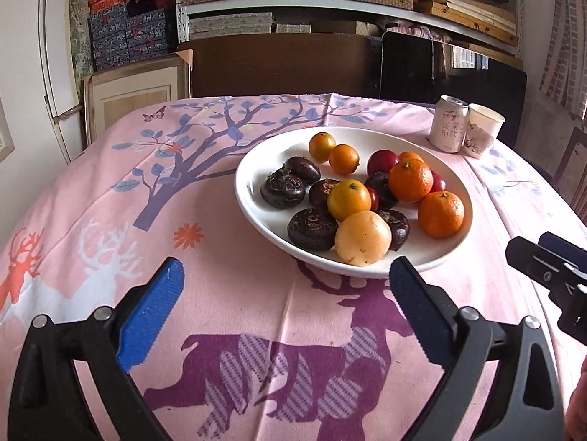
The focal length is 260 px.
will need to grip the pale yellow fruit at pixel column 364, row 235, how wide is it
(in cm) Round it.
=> The width across the pale yellow fruit at pixel column 364, row 235 works out to 4 centimetres.
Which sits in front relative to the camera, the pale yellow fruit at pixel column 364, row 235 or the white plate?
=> Of the pale yellow fruit at pixel column 364, row 235 and the white plate, the one in front from the camera's view is the pale yellow fruit.
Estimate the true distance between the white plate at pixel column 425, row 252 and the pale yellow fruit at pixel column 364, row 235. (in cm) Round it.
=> The direct distance between the white plate at pixel column 425, row 252 and the pale yellow fruit at pixel column 364, row 235 works out to 8 centimetres.
